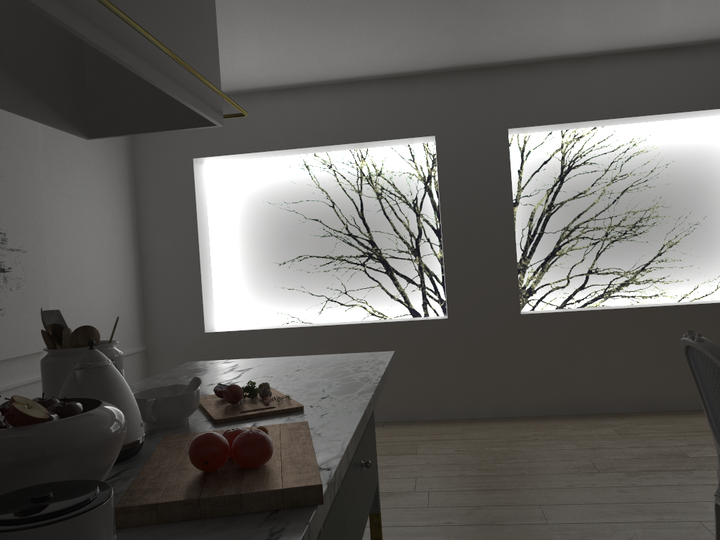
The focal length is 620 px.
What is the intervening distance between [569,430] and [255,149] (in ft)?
9.20

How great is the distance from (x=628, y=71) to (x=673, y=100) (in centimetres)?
35

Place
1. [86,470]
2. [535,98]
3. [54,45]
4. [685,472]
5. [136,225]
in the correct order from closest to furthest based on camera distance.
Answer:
1. [86,470]
2. [54,45]
3. [685,472]
4. [535,98]
5. [136,225]

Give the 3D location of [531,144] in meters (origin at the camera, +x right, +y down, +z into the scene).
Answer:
(1.26, -0.93, 4.60)

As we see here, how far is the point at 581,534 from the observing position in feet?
7.76

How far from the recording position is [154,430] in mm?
1435

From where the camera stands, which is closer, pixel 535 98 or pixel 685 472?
pixel 685 472

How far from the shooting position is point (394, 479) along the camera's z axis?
312cm

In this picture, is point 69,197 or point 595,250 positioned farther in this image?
point 595,250

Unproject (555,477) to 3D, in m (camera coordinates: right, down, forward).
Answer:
(0.94, 1.00, 2.99)

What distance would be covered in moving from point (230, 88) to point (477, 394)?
2711 millimetres

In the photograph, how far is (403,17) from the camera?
129 inches

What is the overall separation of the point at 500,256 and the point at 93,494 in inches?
147

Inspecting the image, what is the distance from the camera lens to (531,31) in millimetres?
3626

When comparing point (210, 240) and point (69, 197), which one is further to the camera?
point (210, 240)

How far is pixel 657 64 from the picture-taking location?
410cm

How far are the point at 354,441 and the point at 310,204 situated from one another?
3.65m

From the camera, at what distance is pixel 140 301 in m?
4.52

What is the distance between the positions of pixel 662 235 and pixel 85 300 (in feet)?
12.9

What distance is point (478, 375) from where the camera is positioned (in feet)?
14.0

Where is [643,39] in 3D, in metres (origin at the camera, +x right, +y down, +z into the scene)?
(1.77, -1.44, 3.89)

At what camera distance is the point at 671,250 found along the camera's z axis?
14.7ft

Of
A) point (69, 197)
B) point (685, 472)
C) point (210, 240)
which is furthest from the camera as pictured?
point (210, 240)
